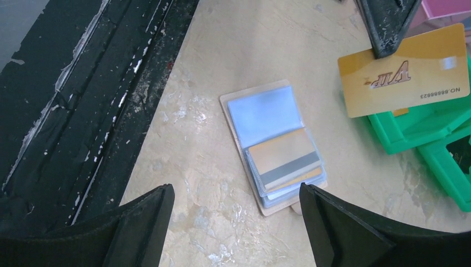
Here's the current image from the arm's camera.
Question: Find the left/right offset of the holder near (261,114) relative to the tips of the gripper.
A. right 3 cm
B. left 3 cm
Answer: A.

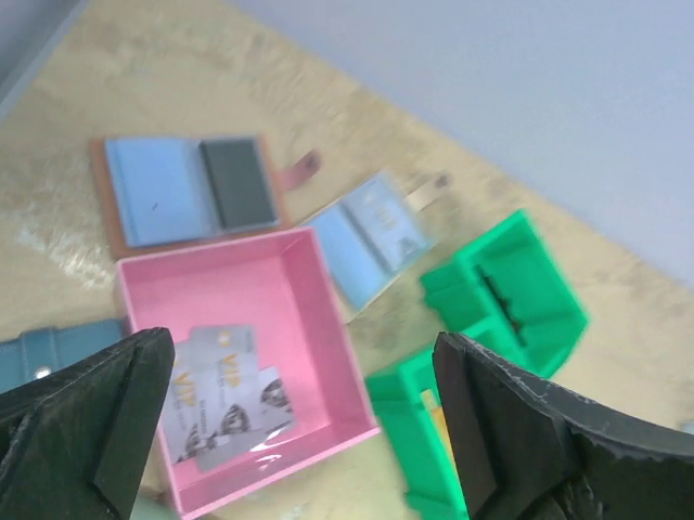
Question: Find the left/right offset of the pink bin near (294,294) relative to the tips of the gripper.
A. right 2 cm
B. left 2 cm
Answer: B.

